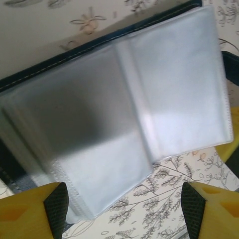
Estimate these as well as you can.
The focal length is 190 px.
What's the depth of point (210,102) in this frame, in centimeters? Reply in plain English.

Somewhere near 13 cm.

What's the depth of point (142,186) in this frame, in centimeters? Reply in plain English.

Somewhere near 17 cm.

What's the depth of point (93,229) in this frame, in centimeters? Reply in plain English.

Somewhere near 15 cm.

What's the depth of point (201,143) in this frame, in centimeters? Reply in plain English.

Somewhere near 14 cm.

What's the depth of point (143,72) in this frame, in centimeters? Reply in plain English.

Somewhere near 12 cm.

